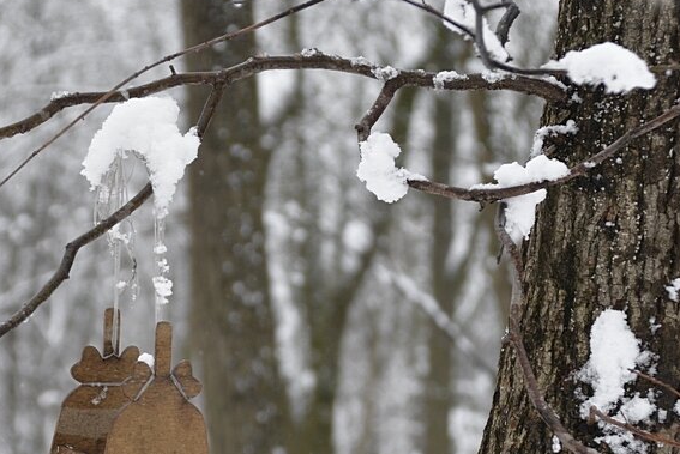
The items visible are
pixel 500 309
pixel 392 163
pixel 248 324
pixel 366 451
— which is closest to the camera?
pixel 392 163

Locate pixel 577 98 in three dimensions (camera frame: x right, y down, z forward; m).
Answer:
(0.46, -0.25, 2.14)

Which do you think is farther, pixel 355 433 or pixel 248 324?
pixel 355 433

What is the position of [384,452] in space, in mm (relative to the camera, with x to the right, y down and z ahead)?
(662, 3355, 15617)

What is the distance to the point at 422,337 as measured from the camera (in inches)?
501

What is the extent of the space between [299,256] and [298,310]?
620mm

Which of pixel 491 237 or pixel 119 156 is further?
pixel 491 237

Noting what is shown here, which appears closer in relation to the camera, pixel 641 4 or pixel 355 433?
pixel 641 4

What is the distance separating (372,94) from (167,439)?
738 centimetres

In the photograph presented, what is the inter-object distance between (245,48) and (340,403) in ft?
30.4

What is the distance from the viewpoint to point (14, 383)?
12294 mm

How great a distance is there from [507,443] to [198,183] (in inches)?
140

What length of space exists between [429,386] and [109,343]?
8211 millimetres

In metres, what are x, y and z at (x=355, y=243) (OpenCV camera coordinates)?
(0.14, 0.16, 9.80)

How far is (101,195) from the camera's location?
7.24ft

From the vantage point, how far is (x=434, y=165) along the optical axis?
30.1 feet

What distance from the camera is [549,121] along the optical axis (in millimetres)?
2231

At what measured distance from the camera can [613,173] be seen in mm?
2107

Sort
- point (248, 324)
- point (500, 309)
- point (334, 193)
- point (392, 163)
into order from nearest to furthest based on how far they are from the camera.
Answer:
point (392, 163) < point (248, 324) < point (500, 309) < point (334, 193)

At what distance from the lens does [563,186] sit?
216 centimetres

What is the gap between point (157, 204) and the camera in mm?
2038

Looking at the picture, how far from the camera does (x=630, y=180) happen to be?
2.10 m

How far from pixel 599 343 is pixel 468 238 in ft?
26.5
